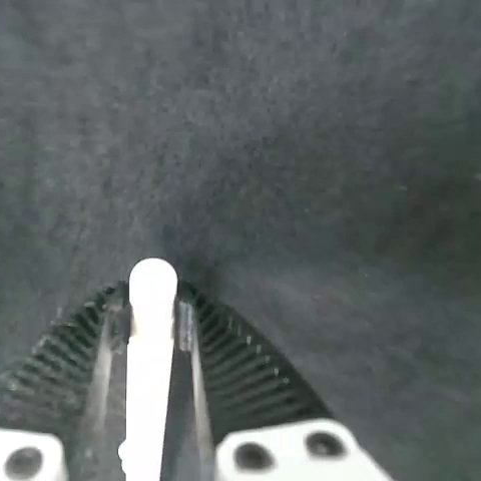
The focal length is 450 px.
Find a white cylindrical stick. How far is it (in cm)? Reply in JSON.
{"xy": [152, 280], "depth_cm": 12.2}
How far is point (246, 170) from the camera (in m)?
0.119
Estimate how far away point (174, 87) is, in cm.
11.0
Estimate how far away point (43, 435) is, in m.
0.079
